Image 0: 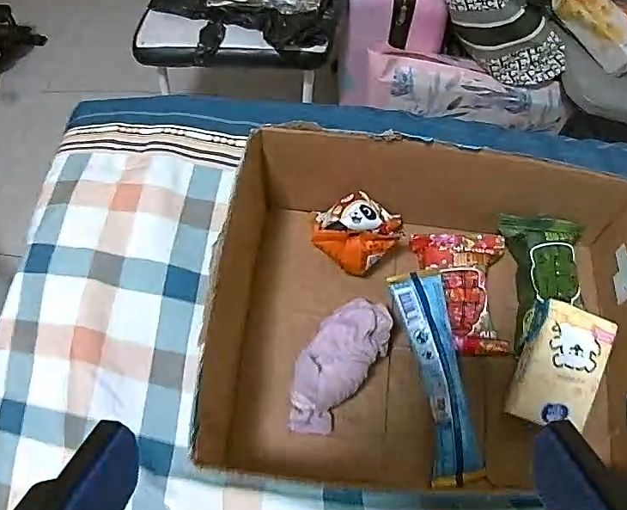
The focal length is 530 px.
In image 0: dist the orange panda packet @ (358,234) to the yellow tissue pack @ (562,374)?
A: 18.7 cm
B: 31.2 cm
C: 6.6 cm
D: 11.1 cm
A
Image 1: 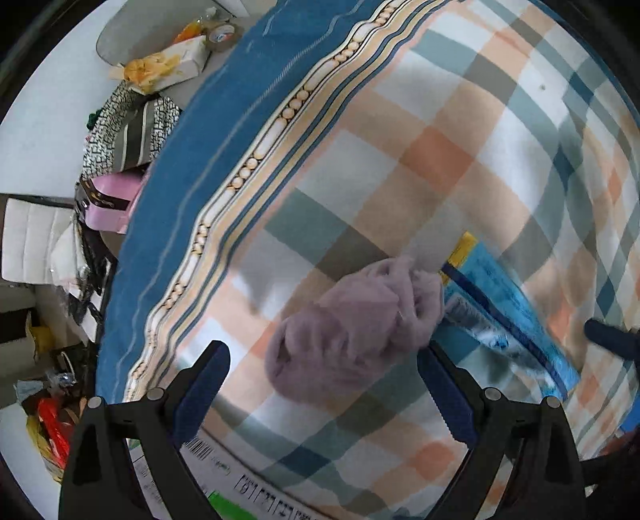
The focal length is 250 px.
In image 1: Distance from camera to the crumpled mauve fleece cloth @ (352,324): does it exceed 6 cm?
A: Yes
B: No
A
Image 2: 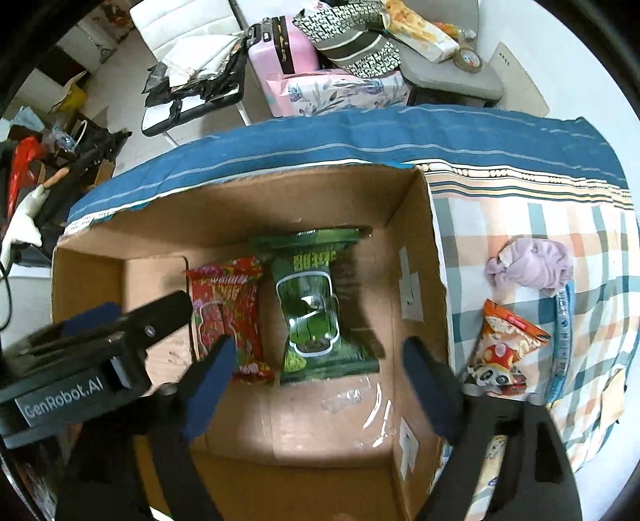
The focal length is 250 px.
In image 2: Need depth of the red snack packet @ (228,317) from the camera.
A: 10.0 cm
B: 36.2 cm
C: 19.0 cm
C
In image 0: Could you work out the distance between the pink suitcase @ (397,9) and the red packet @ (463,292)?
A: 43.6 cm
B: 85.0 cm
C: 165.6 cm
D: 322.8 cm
B
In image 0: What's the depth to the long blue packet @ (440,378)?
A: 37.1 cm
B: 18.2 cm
A
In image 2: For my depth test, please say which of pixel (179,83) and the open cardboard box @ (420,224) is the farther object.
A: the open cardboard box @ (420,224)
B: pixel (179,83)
B
